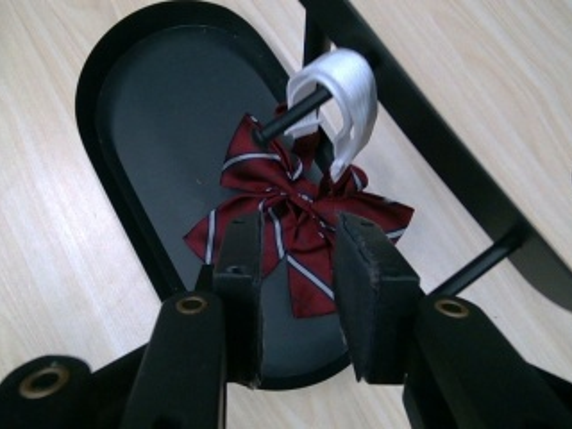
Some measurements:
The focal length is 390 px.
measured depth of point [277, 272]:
28.5 cm
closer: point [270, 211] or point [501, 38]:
point [270, 211]
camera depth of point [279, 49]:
31.6 cm
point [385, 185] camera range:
29.9 cm
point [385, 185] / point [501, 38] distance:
15.3 cm
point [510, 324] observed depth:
28.5 cm
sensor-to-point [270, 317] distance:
28.1 cm
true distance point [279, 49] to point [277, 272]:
18.0 cm
